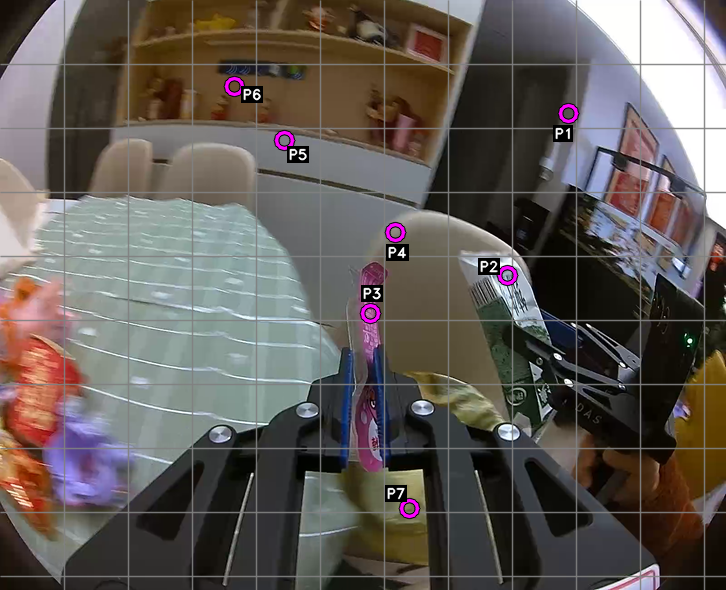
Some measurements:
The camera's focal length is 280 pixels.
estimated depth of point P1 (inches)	51.2
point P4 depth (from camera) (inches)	22.2
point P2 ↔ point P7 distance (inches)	9.6
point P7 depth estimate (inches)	8.3
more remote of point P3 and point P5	point P5
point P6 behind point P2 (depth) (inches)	33.4
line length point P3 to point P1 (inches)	91.6
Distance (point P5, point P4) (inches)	31.4
